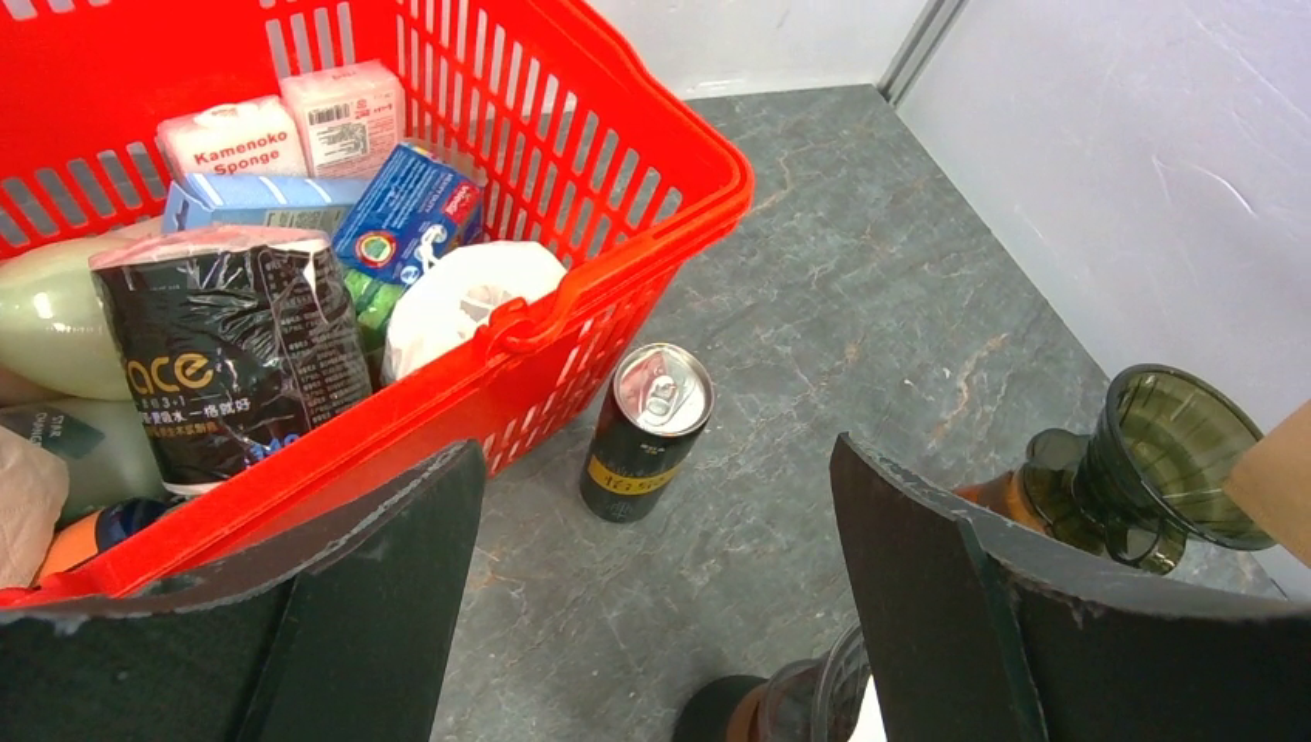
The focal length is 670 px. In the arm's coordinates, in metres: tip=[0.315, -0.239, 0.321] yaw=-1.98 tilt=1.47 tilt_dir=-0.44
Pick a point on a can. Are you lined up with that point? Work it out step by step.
Can: at (657, 405)
Spot straight below the gripper: (538, 683)
Gap right in the picture ≈ 0.037 m
Gap up in the picture ≈ 0.111 m
Picture right, in the arm's axes = (cos(yaw), sin(yaw)) = (cos(-1.98), sin(-1.98)) = (-0.398, -0.917)
Picture up, in the arm's axes = (-sin(yaw), cos(yaw)) = (0.917, -0.398)
Move = gap right · picture right + gap up · picture up = 0.037 · (-0.398, -0.917) + 0.111 · (0.917, -0.398) = (0.087, -0.078) m
Goal = tip + move = (0.315, -0.239) + (0.087, -0.078) = (0.402, -0.317) m
Distance to move = √(0.087² + (-0.078)²) = 0.117 m
Lined up (within 0.02 m)? 0.117 ≥ 0.02, so no
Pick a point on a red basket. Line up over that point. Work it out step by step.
Red basket: at (620, 181)
Spot straight below the gripper: (538, 683)
Gap right in the picture ≈ 0.006 m
Gap up in the picture ≈ 0.225 m
Picture right, in the arm's axes = (cos(yaw), sin(yaw)) = (cos(-1.98), sin(-1.98)) = (-0.398, -0.917)
Picture up, in the arm's axes = (-sin(yaw), cos(yaw)) = (0.917, -0.398)
Move = gap right · picture right + gap up · picture up = 0.006 · (-0.398, -0.917) + 0.225 · (0.917, -0.398) = (0.204, -0.095) m
Goal = tip + move = (0.315, -0.239) + (0.204, -0.095) = (0.519, -0.334) m
Distance to move = √(0.204² + (-0.095)²) = 0.225 m
Already lined up (within 0.02 m)? 0.225 ≥ 0.02, so no
